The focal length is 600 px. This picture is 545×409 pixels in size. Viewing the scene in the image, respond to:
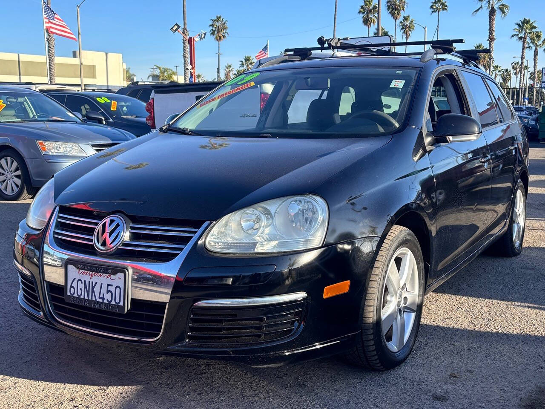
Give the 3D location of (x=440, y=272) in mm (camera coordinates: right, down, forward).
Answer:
(1025, 418, 3670)

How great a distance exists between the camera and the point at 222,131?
3875mm

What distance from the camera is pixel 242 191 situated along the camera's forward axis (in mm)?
2740

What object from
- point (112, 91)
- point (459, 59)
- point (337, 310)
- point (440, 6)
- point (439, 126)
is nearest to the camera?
point (337, 310)

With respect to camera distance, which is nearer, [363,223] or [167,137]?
[363,223]

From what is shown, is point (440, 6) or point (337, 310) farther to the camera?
point (440, 6)

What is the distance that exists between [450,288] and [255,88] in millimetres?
2119

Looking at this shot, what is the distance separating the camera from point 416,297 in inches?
130

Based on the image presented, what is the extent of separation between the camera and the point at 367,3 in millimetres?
61344

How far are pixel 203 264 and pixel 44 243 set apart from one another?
90 cm

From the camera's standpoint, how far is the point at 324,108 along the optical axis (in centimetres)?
389

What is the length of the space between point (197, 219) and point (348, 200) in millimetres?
696

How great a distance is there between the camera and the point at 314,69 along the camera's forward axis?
4.30 m

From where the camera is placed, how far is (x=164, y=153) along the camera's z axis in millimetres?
3393

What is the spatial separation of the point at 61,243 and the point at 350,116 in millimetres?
1880

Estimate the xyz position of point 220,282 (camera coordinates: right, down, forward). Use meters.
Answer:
(-0.22, 0.32, 2.51)

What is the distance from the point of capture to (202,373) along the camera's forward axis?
3.05 metres

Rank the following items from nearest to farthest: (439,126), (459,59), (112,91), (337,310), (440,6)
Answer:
(337,310) → (439,126) → (459,59) → (112,91) → (440,6)

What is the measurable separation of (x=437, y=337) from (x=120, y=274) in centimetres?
198

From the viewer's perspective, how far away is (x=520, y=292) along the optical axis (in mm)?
4488

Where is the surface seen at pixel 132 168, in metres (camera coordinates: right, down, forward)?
(-0.74, -0.19, 3.18)

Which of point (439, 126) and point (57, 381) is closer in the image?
point (57, 381)

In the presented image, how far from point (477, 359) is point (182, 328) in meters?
1.67
